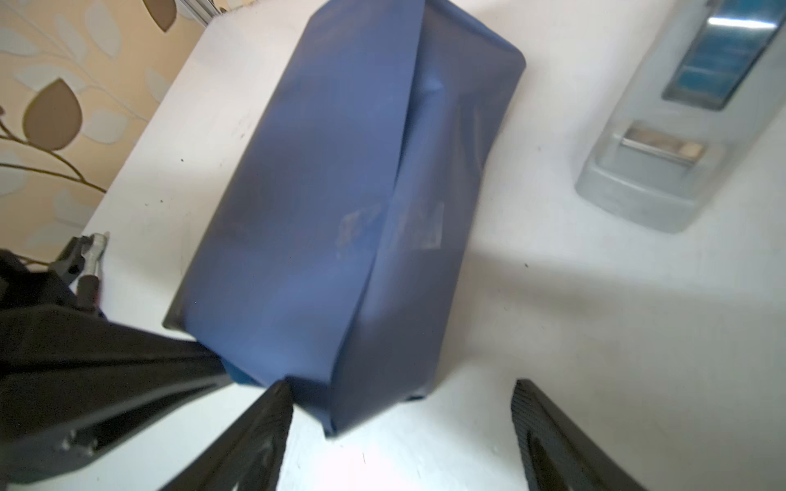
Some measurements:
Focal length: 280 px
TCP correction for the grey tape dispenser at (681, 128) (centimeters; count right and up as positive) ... [+11.5, +7.6]
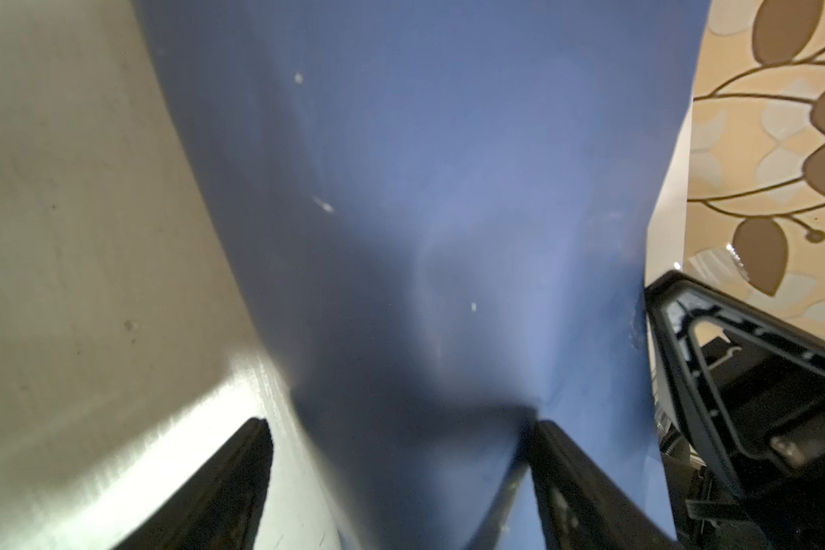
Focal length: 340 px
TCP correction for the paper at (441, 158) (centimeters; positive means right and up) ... [+0.6, +7.7]
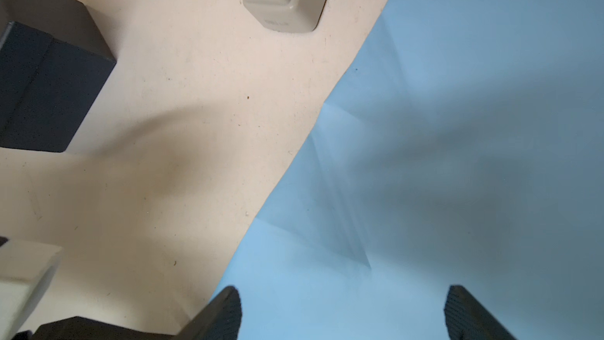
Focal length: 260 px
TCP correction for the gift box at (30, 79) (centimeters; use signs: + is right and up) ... [-29.4, +3.6]
